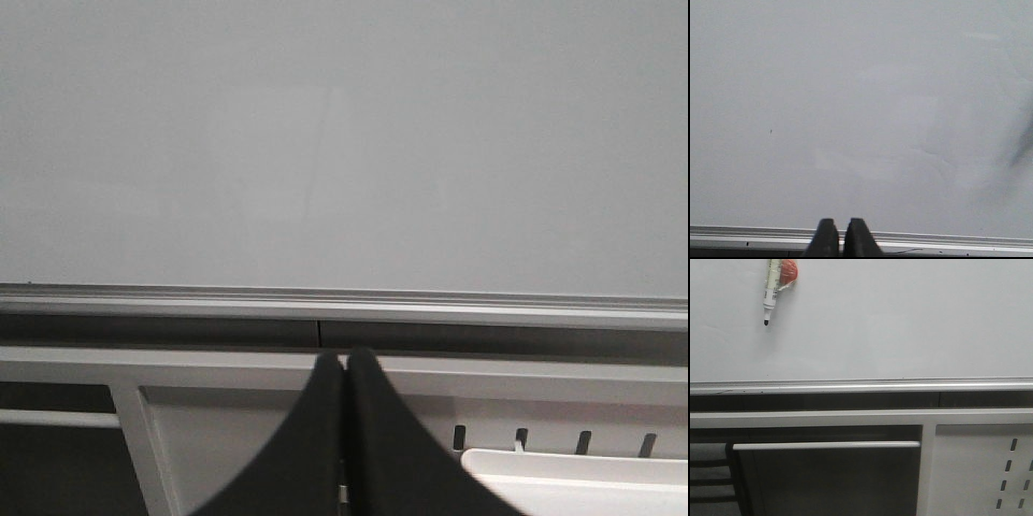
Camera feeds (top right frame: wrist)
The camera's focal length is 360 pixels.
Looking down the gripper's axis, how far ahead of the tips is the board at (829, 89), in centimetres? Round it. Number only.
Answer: 17
